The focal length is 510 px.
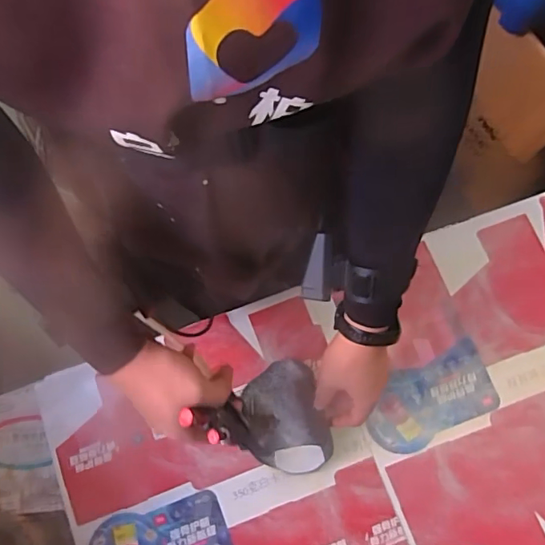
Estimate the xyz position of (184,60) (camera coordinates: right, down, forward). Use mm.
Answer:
(-42, -98, 249)

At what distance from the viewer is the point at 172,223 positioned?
49.0 centimetres

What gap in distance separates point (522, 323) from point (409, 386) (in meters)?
0.179

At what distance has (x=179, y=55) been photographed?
0.810 ft

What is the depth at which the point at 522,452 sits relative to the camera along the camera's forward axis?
2.111 ft

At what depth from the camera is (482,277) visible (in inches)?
28.32

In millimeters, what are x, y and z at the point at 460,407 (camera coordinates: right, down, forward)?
(250, 184, 668)

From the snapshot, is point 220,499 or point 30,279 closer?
point 30,279

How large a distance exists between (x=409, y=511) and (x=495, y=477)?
12.0cm

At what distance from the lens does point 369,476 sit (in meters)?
0.641

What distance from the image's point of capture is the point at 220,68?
0.259m

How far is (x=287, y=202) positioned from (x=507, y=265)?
398 millimetres

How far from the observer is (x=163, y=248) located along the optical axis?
1.994ft

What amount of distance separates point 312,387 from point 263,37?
18.53 inches

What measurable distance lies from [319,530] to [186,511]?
174 millimetres

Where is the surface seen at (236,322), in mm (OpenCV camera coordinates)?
(-51, 73, 693)

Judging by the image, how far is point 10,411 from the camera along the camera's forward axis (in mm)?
677

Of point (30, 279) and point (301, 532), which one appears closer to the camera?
point (30, 279)

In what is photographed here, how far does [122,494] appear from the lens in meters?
0.642

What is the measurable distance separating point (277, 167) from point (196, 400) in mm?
217
